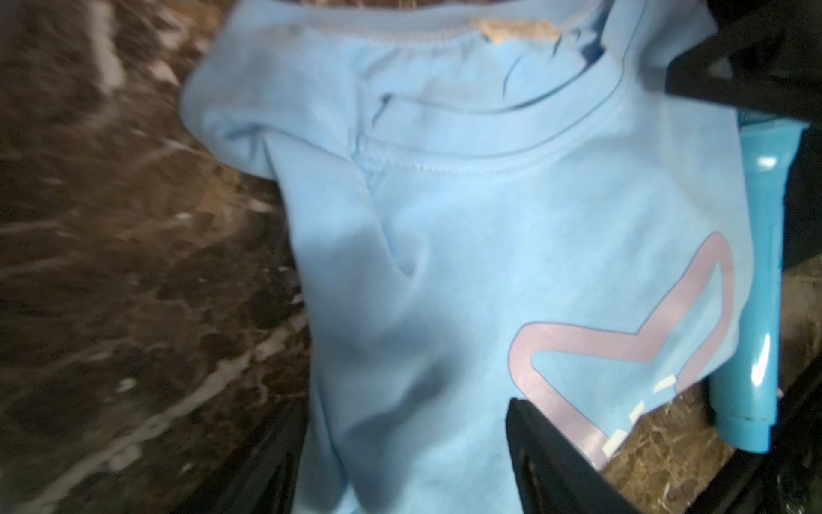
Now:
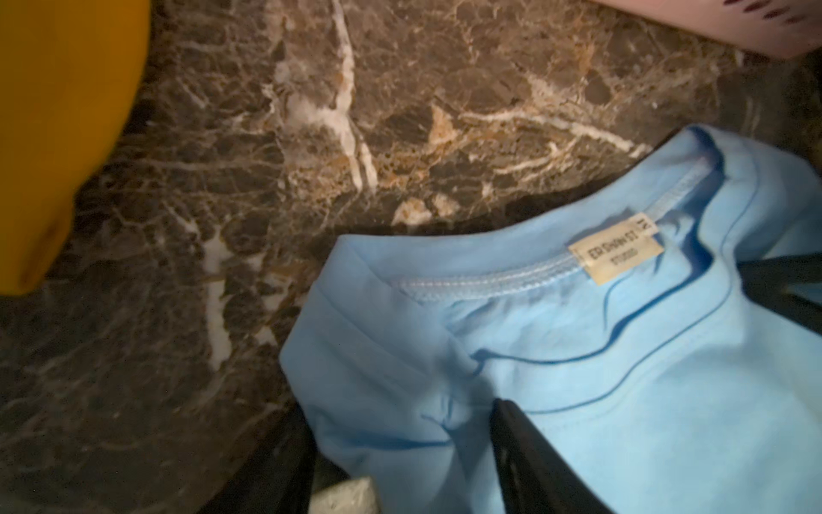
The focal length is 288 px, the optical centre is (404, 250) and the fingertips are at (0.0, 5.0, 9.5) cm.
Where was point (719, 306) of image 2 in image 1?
[610, 96]
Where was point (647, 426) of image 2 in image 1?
[547, 201]
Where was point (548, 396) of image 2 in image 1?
[452, 141]
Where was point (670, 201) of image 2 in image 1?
[576, 19]
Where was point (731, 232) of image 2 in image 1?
[633, 40]
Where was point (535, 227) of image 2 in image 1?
[440, 11]
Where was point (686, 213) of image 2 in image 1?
[590, 29]
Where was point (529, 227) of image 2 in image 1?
[434, 11]
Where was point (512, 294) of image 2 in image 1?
[415, 47]
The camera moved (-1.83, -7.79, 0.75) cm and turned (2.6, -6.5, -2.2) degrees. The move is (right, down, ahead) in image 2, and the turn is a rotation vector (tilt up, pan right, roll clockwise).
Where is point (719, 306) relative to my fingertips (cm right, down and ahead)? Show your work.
In image 1: (610, 96)
Lens distortion: small
Corrected for the turn = (610, 96) rotated by (-2.6, 6.5, 2.2) degrees = (664, 108)
Parallax in y = 108 − 306 = -198 px
Pixels from centre = 108 − 250 = -142 px
Depth = (focal length × move down − pixels from centre × move ahead) / parallax = (288 × (-7.79) − (-142) × 0.75) / (-198) = (-2243.52 − (-106.5)) / (-198) = -2137.02 / (-198) = 10.8 cm
Right of the camera = (x − centre x) × depth / focal length = (719 − 404) × 10.8 / 288 = 11.8 cm
Down from the camera = (y − centre y) × depth / focal length = (306 − 250) × 10.8 / 288 = 2.1 cm
From the fingertips = (right, down, depth) − fingertips = (11.8, 2.1, 10.8) − (0.0, 5.0, 9.5) = (11.8, -2.9, 1.3) cm
Between the fingers? no
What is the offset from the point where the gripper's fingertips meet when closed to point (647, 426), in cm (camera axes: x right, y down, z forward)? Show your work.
In image 1: (547, 201)
Lens distortion: small
Corrected for the turn = (547, 201) rotated by (-2.6, 6.5, 2.2) degrees = (591, 218)
Parallax in y = 218 − 426 = -208 px
Pixels from centre = 218 − 250 = -32 px
Depth = (focal length × move down − pixels from centre × move ahead) / parallax = (288 × (-7.79) − (-32) × 0.75) / (-208) = (-2243.52 − (-24)) / (-208) = -2219.52 / (-208) = 10.7 cm
Right of the camera ≈ 9.1 cm
Down from the camera ≈ 6.2 cm
From the fingertips = (right, down, depth) − fingertips = (9.1, 6.2, 10.7) − (0.0, 5.0, 9.5) = (9.1, 1.2, 1.2) cm
Between the fingers? no
